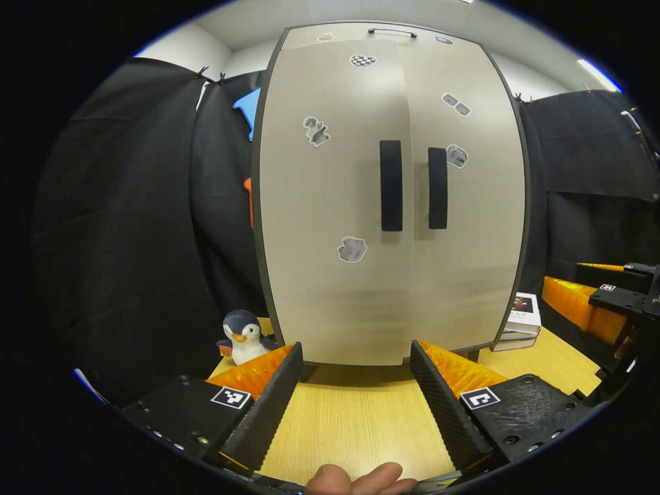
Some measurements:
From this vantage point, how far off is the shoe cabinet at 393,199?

About 29.5 cm.

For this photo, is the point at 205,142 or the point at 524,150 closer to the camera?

The point at 524,150.

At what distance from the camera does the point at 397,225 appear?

About 30.3 cm.

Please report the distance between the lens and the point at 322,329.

About 37.5 cm.

